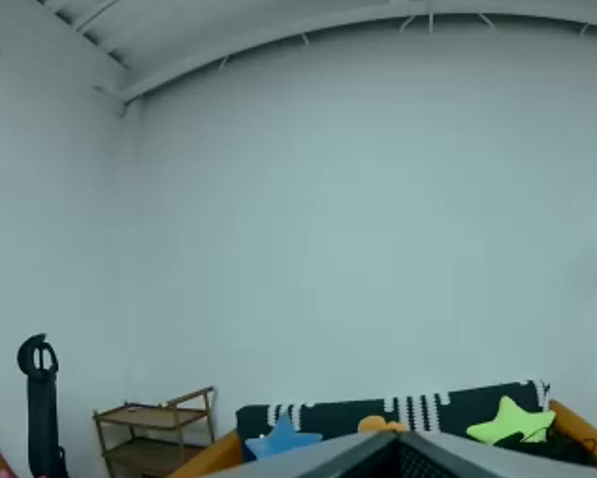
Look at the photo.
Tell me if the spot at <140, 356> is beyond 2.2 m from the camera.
No.

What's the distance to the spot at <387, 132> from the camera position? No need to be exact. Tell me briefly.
It's about 1.4 m away.

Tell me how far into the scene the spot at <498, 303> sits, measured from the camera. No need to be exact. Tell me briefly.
The spot at <498, 303> sits about 1.0 m away.

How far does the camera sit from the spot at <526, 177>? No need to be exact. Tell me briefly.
Looks like 1.1 m.

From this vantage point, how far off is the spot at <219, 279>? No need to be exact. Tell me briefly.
Looks like 1.6 m.

